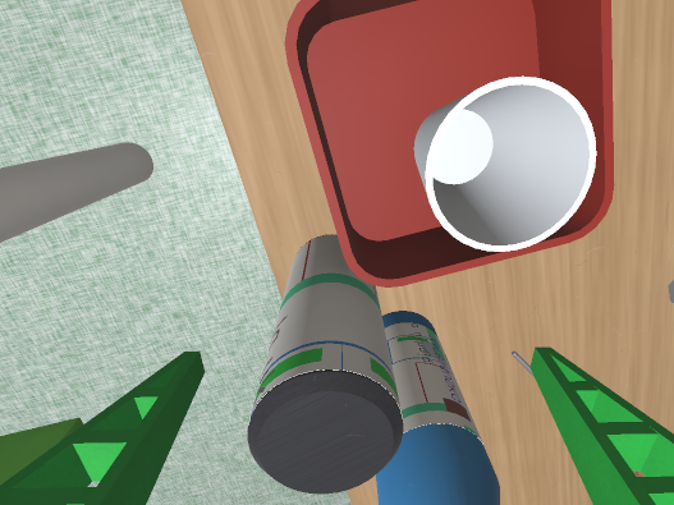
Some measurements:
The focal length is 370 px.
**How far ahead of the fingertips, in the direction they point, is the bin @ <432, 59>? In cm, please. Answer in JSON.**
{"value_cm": 14.6}

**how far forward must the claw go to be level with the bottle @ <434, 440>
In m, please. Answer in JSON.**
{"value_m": 0.026}

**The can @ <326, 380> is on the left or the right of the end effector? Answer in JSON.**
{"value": "left"}

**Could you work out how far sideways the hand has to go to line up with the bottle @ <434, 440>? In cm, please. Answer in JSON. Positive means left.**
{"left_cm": -2.9}

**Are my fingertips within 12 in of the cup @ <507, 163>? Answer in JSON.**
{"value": true}

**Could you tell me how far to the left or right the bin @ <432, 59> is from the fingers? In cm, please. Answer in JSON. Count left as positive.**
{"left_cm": -3.8}

